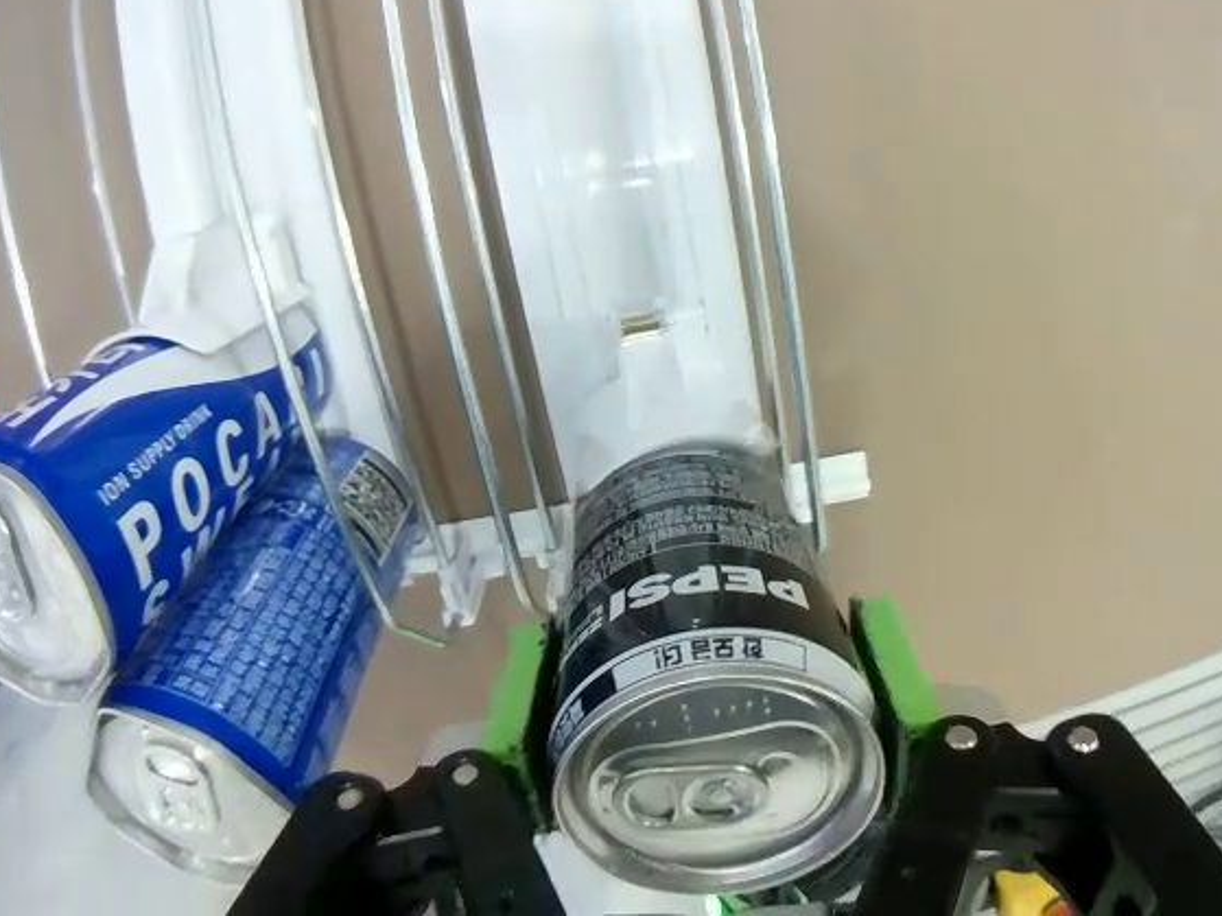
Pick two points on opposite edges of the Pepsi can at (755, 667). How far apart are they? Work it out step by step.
True span ≈ 4.7 cm
Edges: (558, 667), (864, 667)
Span in pixels = 864 - 558 = 306 px
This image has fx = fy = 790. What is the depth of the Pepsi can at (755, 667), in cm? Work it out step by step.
Distance from the camera = focal length * true span / span in pixels = 790 * 4.7 / 306 = 12.1 cm
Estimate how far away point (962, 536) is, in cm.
27.4
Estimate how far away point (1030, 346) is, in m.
0.251
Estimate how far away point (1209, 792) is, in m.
0.548
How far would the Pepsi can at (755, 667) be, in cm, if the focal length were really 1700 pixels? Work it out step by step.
Distance from the camera = focal length * true span / span in pixels = 1700 * 4.7 / 306 = 26.1 cm
